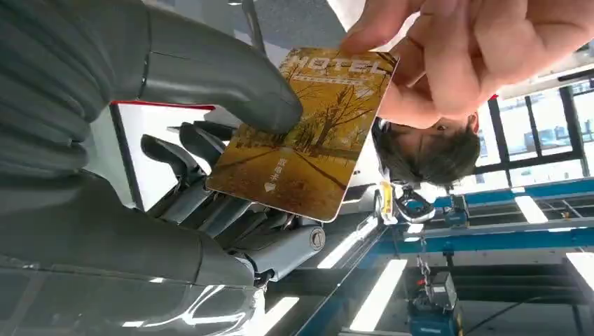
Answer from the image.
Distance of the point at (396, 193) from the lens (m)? 1.96
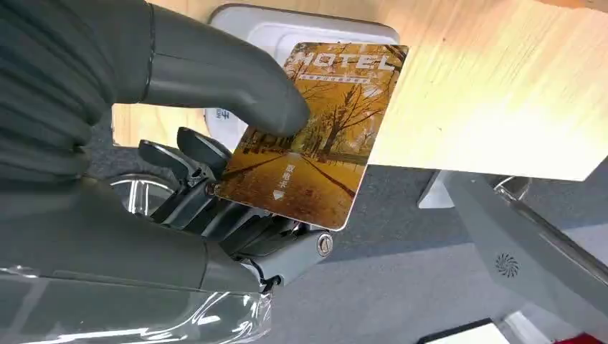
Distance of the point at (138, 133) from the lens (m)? 0.23
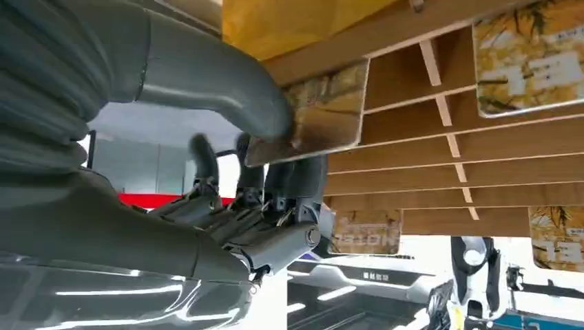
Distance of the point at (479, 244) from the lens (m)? 1.62
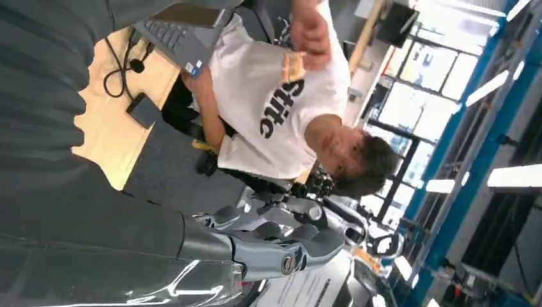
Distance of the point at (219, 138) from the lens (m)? 1.02
